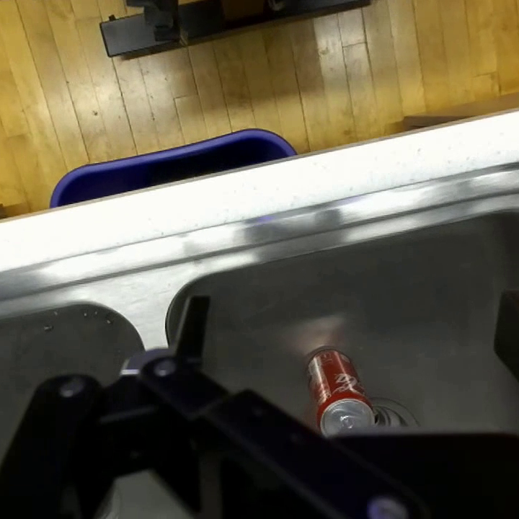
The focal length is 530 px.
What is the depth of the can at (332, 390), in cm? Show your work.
Actual size ≈ 5.6 cm
Opposite edges: (311, 395), (361, 384)
Apparent size = √((361 − 311)² + (395 − 384)²) = 51 px
Depth = focal length × actual size / apparent size = 530 × 5.6 / 51 = 58.2 cm
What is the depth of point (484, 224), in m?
0.535
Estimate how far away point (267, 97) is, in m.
1.244
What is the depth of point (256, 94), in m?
1.240
